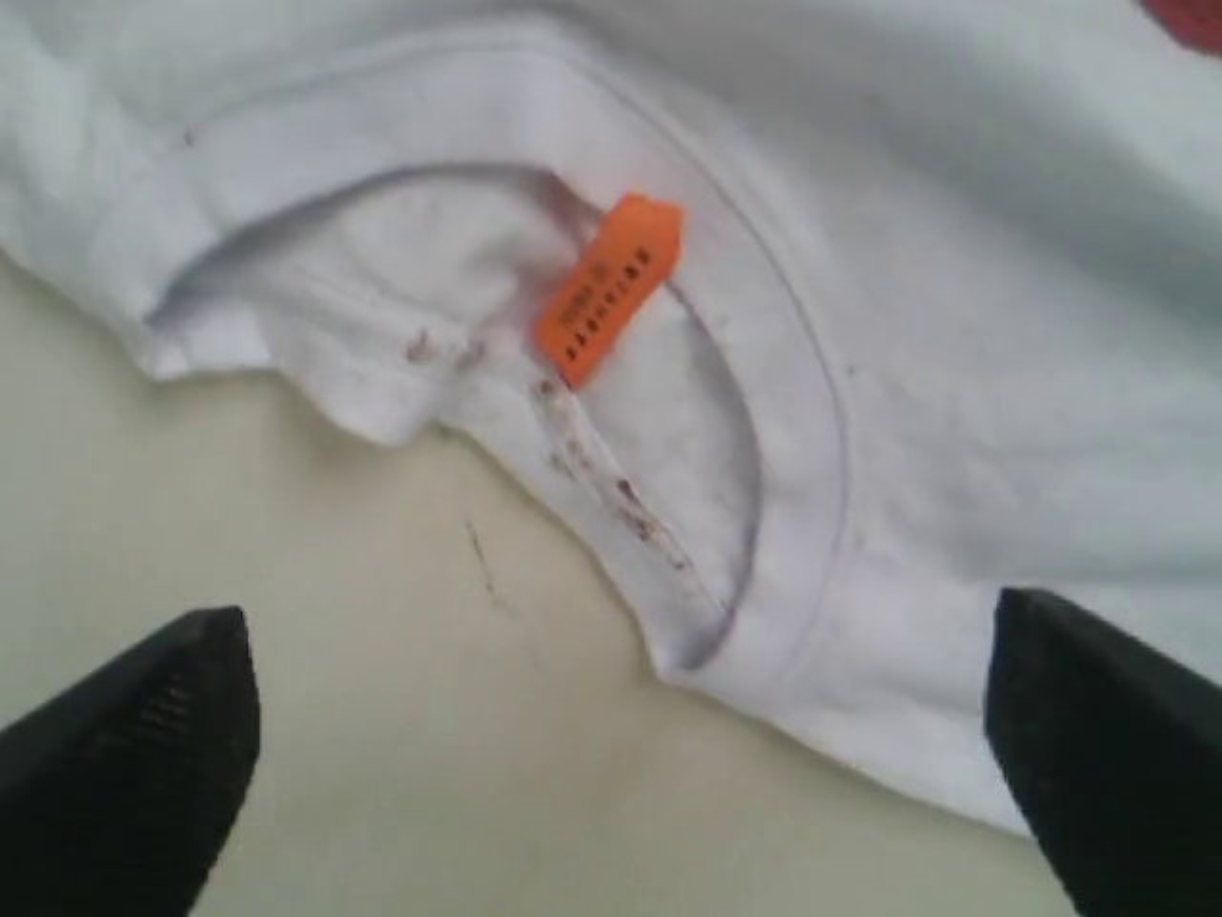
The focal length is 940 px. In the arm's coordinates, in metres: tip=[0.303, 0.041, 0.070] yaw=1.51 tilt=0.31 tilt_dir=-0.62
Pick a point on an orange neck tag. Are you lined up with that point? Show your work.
Orange neck tag: at (611, 287)
Where the gripper would land: (687, 326)
Offset right in the image ~ -0.016 m
Offset up in the image ~ 0.010 m
Image right, in the arm's axes = (cos(yaw), sin(yaw)) = (cos(1.51), sin(1.51)) = (0.061, 0.998)
Image up, in the arm's axes = (-sin(yaw), cos(yaw)) = (-0.998, 0.061)
Move = offset right * image right + offset up * image up = -0.016 * (0.061, 0.998) + 0.010 * (-0.998, 0.061) = (-0.011, -0.015) m
Target = tip + move = (0.303, 0.041) + (-0.011, -0.015) = (0.292, 0.026) m
Length of the move = sqrt((-0.011)**2 + (-0.015)**2) = 0.019 m
Lined up (within 0.02 m)? 0.019 < 0.02, so yes
